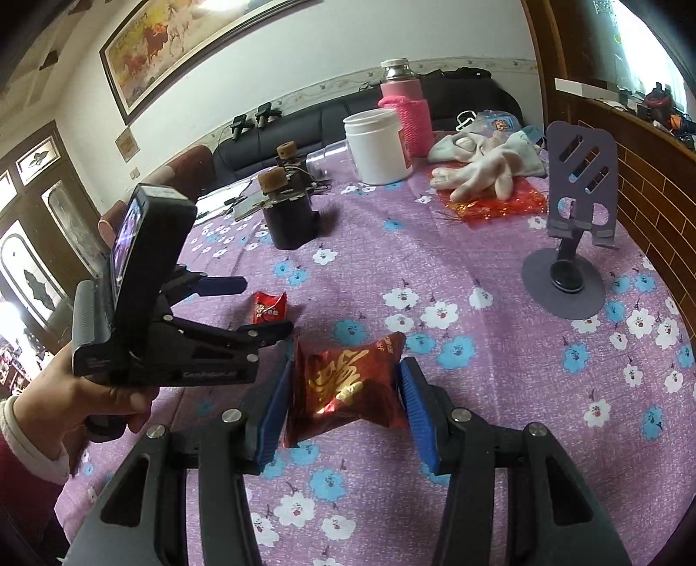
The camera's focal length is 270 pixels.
The camera sees point [253, 127] at a depth of 143 centimetres.
Of the two, point [249, 101] and point [370, 426], the one nearest the camera is point [370, 426].
Looking at point [423, 505] and point [179, 383], the one further back is point [179, 383].
